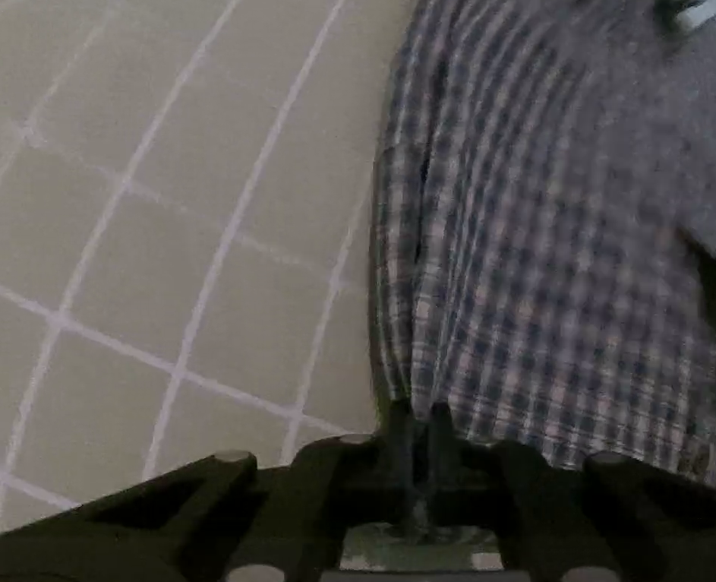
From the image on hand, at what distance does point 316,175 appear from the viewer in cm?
19.0

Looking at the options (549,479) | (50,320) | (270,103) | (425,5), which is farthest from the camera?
(425,5)

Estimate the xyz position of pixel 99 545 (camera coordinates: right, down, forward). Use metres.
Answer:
(-0.035, 0.034, 0.066)

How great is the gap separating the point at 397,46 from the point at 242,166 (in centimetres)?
9.6

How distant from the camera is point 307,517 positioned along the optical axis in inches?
2.95

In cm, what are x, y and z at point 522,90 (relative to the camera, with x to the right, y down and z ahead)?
(7.3, -9.2, 24.0)

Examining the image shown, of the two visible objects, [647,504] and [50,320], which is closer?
[647,504]

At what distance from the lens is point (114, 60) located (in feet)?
0.542

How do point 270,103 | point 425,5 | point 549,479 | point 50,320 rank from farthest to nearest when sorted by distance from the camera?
point 425,5 > point 270,103 > point 50,320 > point 549,479

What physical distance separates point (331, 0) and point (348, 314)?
134 mm

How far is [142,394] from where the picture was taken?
0.145 m

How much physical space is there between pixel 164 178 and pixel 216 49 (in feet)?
0.180

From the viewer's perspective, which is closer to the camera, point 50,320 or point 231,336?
point 50,320

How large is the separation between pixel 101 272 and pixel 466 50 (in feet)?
0.564

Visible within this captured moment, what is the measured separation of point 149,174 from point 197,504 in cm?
11.4

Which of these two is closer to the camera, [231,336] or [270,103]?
[231,336]

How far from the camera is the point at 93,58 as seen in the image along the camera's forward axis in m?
0.162

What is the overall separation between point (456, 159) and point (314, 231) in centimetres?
6.1

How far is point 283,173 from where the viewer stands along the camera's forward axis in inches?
7.27

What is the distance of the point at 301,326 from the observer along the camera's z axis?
173 mm

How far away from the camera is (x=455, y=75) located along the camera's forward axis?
0.716 feet

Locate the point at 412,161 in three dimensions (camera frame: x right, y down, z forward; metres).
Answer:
(0.019, -0.047, 0.200)

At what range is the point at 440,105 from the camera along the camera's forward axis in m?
0.213
